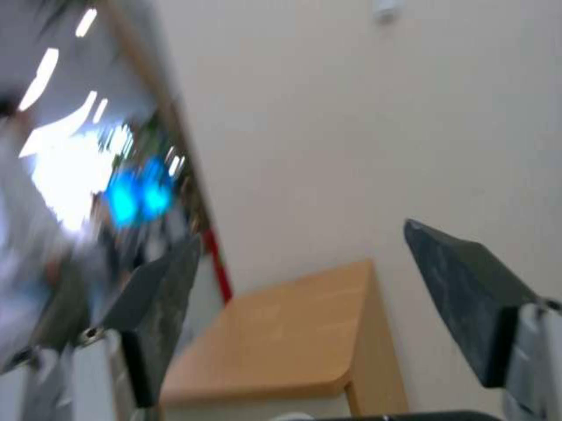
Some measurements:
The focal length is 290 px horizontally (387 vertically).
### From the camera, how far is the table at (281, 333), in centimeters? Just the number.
53.1

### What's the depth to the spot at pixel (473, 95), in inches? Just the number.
22.1

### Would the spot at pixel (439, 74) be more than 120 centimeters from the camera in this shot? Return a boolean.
False

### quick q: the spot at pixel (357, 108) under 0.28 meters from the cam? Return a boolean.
False

